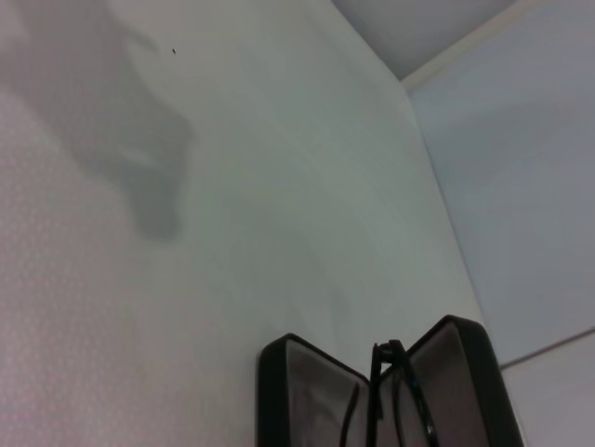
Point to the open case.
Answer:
(284, 382)

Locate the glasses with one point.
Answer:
(408, 401)

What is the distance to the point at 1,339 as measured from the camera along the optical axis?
0.151 meters
